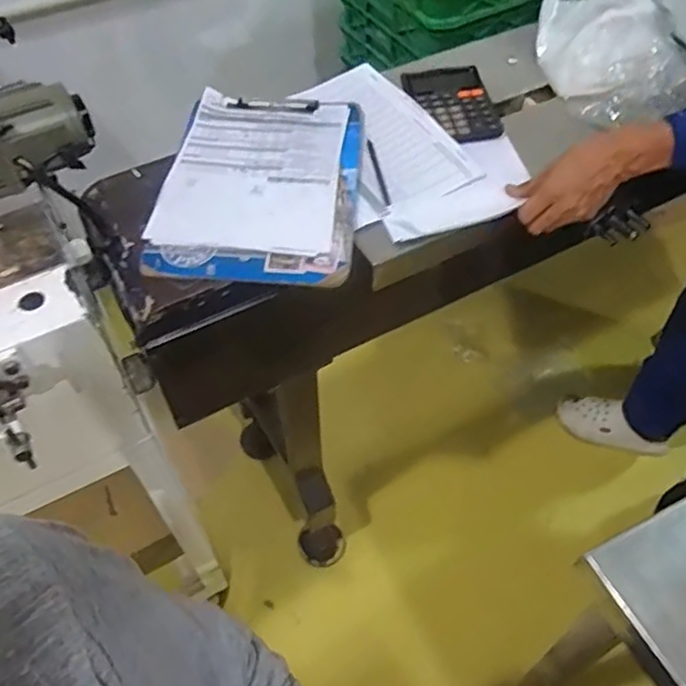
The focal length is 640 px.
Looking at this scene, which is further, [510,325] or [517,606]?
[510,325]

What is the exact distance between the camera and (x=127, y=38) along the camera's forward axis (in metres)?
1.620

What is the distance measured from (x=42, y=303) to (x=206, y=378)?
0.868 feet

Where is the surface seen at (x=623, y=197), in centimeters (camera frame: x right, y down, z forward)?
(43.0, -22.2, 98.7)

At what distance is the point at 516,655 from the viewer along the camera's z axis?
1313 mm

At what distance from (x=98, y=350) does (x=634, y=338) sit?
1.588 metres

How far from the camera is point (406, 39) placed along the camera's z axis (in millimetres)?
1383

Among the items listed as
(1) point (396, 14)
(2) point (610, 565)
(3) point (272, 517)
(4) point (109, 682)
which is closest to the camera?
(4) point (109, 682)

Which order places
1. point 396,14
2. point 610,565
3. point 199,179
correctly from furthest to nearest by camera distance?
1. point 396,14
2. point 199,179
3. point 610,565

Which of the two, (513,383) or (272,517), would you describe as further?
(513,383)

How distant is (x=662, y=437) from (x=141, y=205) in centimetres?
132.8

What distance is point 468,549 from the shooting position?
1482 millimetres

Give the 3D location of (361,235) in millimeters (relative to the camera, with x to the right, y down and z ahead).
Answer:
(22, -133, 795)

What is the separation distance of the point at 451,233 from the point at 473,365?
105.3 cm

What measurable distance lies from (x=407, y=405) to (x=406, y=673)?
66.9cm

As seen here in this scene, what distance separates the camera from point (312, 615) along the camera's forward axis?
142.8 centimetres

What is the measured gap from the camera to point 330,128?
0.913 metres

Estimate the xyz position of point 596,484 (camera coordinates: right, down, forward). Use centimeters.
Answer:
(62.1, 34.8, 158.1)

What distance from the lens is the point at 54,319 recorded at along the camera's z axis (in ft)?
2.101

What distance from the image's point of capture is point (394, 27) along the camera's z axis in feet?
4.569

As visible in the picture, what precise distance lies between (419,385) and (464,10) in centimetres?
92.3

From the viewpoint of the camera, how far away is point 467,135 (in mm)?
909

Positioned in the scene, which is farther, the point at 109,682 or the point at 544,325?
the point at 544,325
